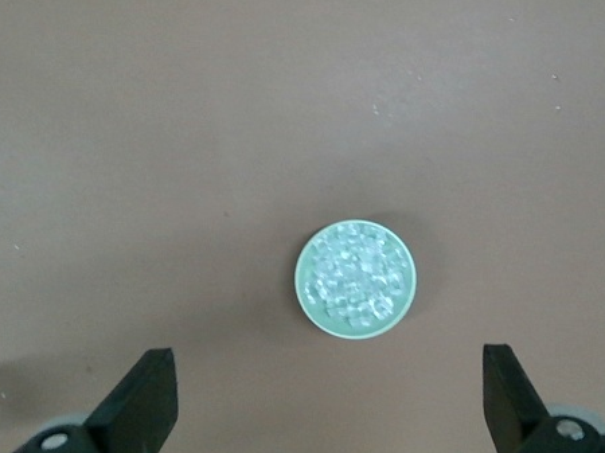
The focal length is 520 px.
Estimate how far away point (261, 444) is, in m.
0.635
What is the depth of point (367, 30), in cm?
62.0
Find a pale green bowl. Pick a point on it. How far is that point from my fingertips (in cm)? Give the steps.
Where the fingertips would meet: pixel (330, 355), depth ≈ 16.4 cm
Pale green bowl: pixel (336, 325), depth ≈ 59.1 cm
Forward = object depth - fingertip depth = 59.1 - 16.4 = 42.7 cm
Right of the fingertips ≈ -2.1 cm
Down from the fingertips ≈ 12.2 cm
Total distance = √(forward² + right² + down²) = √(42.7² + (-2.1)² + 12.2²) = 44.5 cm
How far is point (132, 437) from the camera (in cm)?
11.9
